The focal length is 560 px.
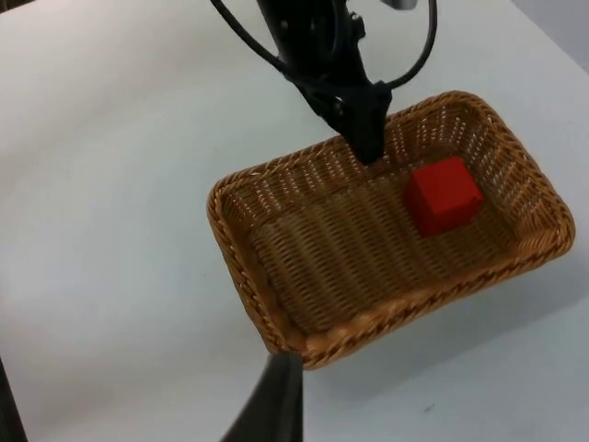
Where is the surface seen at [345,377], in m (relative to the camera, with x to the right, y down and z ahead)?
(0.046, 0.125, 0.501)

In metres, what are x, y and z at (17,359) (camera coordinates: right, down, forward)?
(-0.247, 0.111, 0.509)

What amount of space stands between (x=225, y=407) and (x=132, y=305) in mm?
132

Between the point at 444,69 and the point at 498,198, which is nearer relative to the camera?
the point at 498,198

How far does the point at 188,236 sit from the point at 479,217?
291mm

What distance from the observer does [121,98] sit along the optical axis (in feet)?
2.101

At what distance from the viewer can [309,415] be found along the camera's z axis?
0.487 m

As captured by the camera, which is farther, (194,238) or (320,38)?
(194,238)

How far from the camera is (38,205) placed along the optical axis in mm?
579

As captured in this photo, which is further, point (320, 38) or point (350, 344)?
point (350, 344)

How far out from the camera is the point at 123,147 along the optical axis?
610 mm

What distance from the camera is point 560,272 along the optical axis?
0.548 m

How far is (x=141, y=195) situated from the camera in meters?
0.584

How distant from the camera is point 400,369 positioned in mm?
504

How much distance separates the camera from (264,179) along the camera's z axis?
52.3cm

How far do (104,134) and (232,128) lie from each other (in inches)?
5.49

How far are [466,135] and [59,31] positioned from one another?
49.4 centimetres
